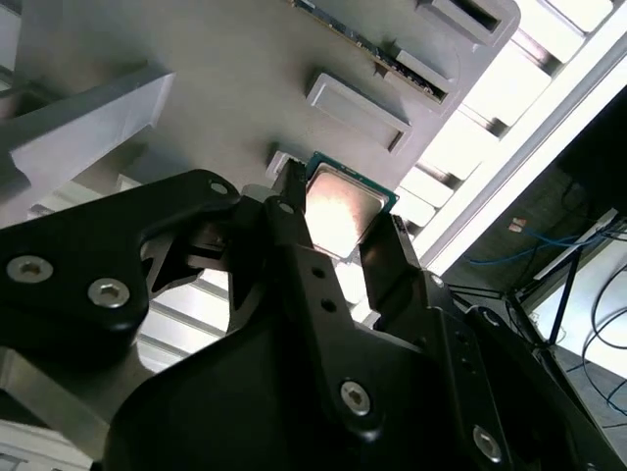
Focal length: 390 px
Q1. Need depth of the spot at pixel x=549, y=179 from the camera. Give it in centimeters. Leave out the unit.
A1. 114.3

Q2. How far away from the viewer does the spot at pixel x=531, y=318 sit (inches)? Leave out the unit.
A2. 48.9

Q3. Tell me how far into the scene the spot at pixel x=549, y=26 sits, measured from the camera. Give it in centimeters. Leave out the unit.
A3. 19.6

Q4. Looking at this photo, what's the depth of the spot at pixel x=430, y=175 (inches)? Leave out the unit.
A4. 9.5

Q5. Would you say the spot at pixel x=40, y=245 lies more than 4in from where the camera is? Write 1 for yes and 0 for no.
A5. 0

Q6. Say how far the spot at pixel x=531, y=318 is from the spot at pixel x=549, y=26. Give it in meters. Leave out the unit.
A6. 1.259

